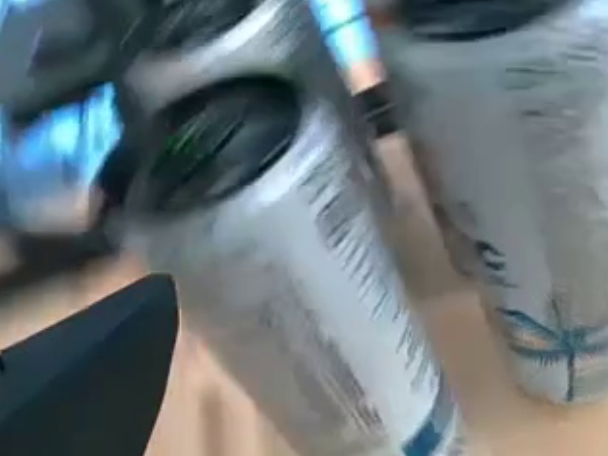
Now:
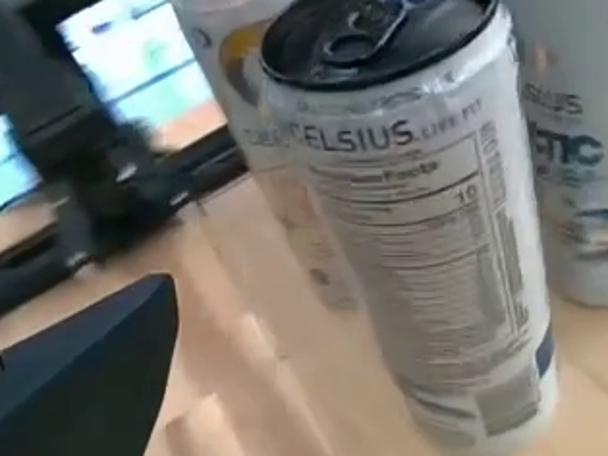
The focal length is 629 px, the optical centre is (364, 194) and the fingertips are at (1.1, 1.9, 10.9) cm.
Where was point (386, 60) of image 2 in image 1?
[202, 179]
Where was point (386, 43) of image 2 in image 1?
[209, 160]
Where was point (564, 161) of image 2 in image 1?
[479, 262]
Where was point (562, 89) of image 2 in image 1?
[459, 195]
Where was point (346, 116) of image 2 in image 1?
[175, 241]
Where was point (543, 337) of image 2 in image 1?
[415, 432]
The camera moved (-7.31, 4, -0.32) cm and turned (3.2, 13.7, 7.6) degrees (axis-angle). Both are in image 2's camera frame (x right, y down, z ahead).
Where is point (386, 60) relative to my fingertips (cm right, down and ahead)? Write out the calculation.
Same point in image 1: (202, 179)
Lens distortion: small
With the camera's turn undone = (202, 179) rotated by (-3.2, -13.7, -7.6) degrees = (29, 249)
Parallax in x = 29 - 386 = -357 px
Pixels from centre = 29 - 364 = -335 px
Depth = (focal length * move right - pixels from centre * move ahead) / parallax = (629 * (-7.31) - (-335) * (-0.32)) / (-357) = (-4597.99 - 107.2) / (-357) = -4705.19 / (-357) = 13.2 cm
Right of the camera = (x - centre x) * depth / focal length = (386 - 364) * 13.2 / 629 = 0.5 cm
Down from the camera = (y - centre y) * depth / focal length = (60 - 194) * 13.2 / 629 = -2.8 cm
Offset = (right, down, depth) - fingertips = (0.5, -2.8, 13.2) - (1.1, 1.9, 10.9) = (-0.6, -4.7, 2.3) cm
Is that point where the fingertips would close? no
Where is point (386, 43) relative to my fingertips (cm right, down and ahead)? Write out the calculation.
Same point in image 1: (209, 160)
Lens distortion: small
With the camera's turn undone = (209, 160) rotated by (-3.2, -13.7, -7.6) degrees = (35, 227)
Parallax in x = 35 - 386 = -351 px
Pixels from centre = 35 - 364 = -329 px
Depth = (focal length * move right - pixels from centre * move ahead) / parallax = (629 * (-7.31) - (-329) * (-0.32)) / (-351) = (-4597.99 - 105.28) / (-351) = -4703.27 / (-351) = 13.4 cm
Right of the camera = (x - centre x) * depth / focal length = (386 - 364) * 13.4 / 629 = 0.5 cm
Down from the camera = (y - centre y) * depth / focal length = (43 - 194) * 13.4 / 629 = -3.2 cm
Offset = (right, down, depth) - fingertips = (0.5, -3.2, 13.4) - (1.1, 1.9, 10.9) = (-0.6, -5.1, 2.5) cm
Is that point where the fingertips would close? no
